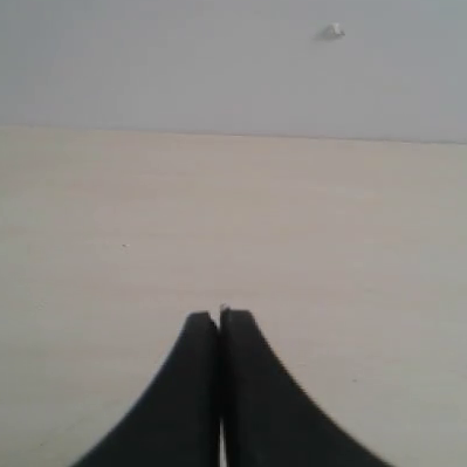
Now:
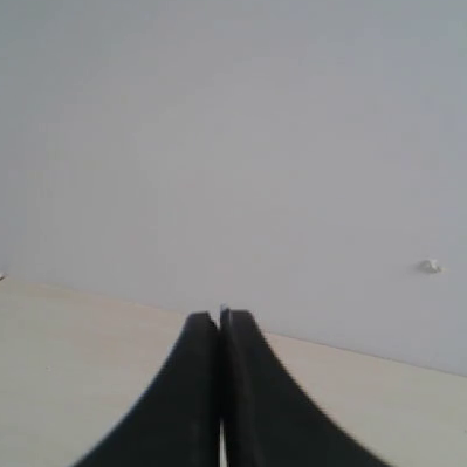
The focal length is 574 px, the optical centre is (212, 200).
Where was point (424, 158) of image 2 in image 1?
out of view
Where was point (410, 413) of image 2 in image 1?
[322, 186]
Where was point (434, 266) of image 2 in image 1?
[337, 30]
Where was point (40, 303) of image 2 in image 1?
out of view
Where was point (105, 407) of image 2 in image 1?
[4, 239]
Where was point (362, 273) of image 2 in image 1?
[264, 52]
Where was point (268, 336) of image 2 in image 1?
[176, 137]
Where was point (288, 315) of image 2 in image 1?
[193, 111]
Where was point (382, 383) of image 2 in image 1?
[294, 162]
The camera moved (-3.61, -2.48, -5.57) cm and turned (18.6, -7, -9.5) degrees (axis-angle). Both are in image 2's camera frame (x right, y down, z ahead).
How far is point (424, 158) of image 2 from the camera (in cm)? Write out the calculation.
Same point in image 1: out of view, so can't triangulate
Depth ≈ 62.8 cm
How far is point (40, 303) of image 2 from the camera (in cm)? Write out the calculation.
Same point in image 1: out of view, so can't triangulate
Depth ≈ 72.7 cm
